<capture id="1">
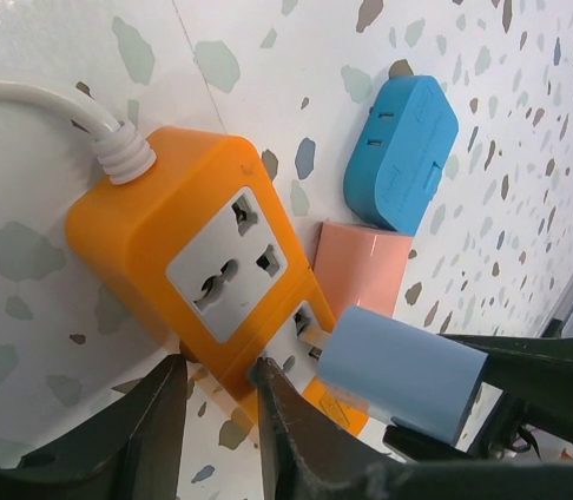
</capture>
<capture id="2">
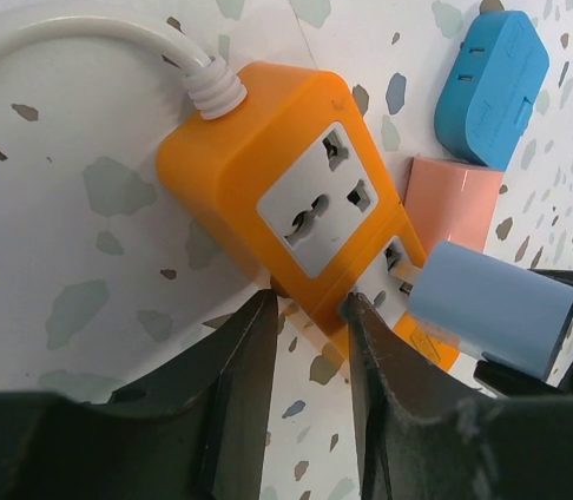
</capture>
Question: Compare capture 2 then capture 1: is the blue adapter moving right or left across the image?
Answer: Left

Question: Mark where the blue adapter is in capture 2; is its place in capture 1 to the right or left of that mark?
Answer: Left

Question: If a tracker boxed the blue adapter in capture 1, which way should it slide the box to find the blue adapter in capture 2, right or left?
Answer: Right

